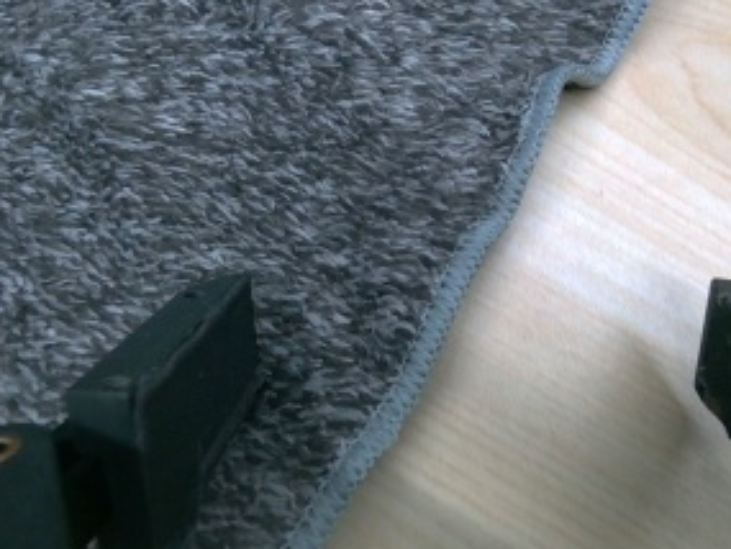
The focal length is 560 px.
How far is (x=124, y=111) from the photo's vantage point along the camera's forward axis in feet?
0.359

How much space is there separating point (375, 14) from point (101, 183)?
6.4cm

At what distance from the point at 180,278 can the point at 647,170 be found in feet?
0.319

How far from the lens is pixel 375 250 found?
96mm

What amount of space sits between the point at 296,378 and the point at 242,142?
0.045 meters

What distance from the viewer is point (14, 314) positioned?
0.321ft

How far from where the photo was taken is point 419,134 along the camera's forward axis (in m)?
0.102

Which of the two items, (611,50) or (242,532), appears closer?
(242,532)

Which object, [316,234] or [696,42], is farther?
[696,42]

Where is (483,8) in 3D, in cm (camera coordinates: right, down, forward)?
(2.5, -5.7, 11.6)

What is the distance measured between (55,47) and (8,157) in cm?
2.7

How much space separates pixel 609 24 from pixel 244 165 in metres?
0.089

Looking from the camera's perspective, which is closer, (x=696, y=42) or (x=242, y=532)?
(x=242, y=532)

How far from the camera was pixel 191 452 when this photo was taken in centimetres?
7.1

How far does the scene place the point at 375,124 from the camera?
10.4cm

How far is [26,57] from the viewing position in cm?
11.7

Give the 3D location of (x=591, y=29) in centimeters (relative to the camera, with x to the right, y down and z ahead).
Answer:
(5.1, -5.6, 12.0)

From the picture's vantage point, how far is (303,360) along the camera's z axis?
92 mm

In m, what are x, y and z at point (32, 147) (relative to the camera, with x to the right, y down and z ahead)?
(-0.060, -0.023, 0.108)

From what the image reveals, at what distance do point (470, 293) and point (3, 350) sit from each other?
79 mm

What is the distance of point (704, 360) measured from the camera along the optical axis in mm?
89
